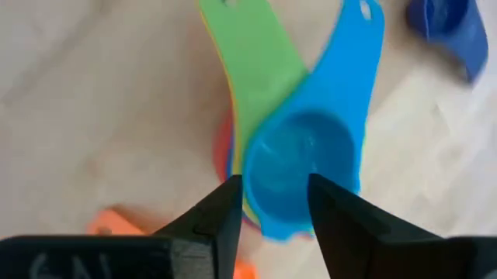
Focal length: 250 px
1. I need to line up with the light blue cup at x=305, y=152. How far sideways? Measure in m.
Right: 0.020 m
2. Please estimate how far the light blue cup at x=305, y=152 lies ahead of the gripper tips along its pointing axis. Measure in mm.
Roughly 30 mm
